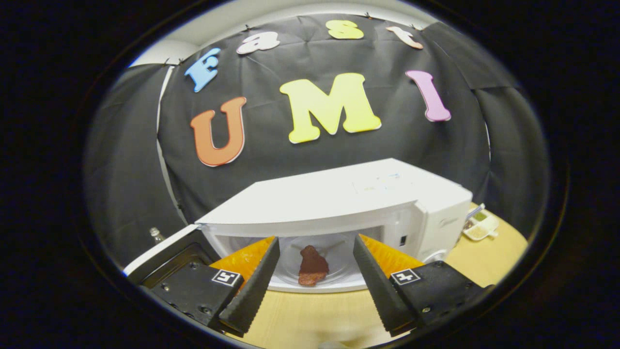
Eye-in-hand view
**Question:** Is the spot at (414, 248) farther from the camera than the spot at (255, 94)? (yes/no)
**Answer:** No.

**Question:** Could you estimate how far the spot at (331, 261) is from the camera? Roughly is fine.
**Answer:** 314 mm.

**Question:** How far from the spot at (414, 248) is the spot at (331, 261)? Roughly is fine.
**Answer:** 215 mm.

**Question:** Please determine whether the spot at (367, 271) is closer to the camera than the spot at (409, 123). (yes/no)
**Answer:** Yes.

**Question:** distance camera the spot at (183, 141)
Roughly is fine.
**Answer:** 601 mm.

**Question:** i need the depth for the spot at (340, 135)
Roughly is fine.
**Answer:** 577 mm.

